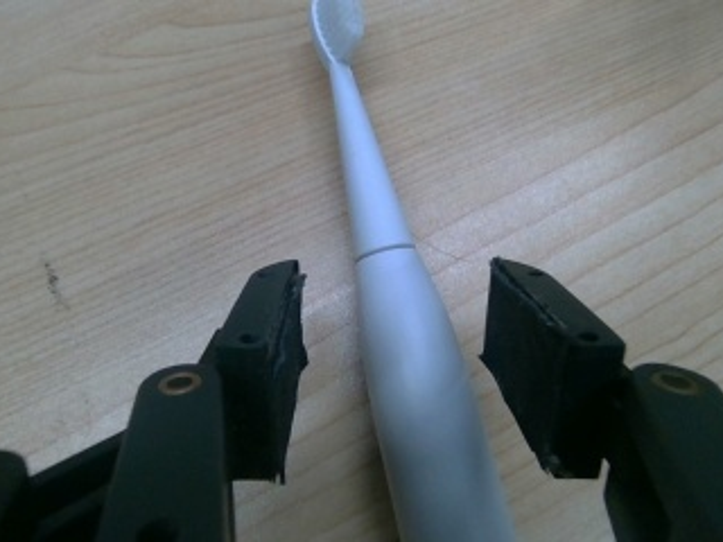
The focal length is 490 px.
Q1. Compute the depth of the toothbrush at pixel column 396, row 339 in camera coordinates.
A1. Approx. 93 mm.

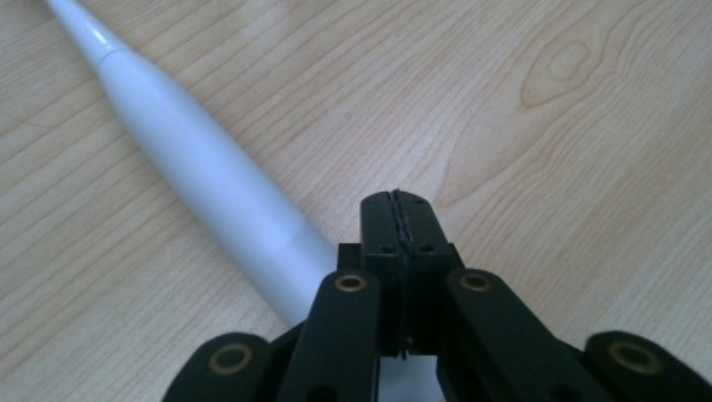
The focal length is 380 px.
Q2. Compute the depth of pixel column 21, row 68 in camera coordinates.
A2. Approx. 146 mm.

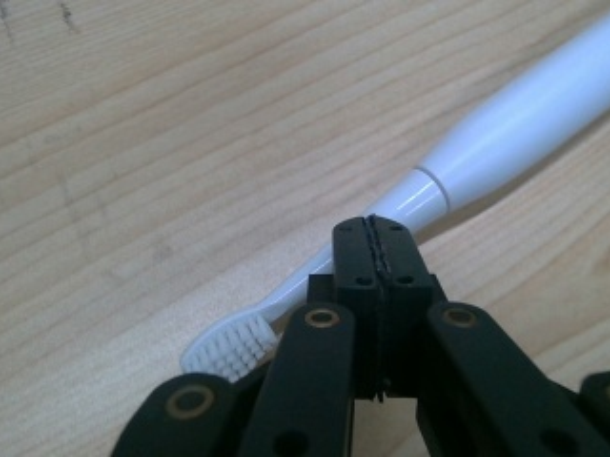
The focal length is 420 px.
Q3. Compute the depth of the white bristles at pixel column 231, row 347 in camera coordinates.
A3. Approx. 95 mm.

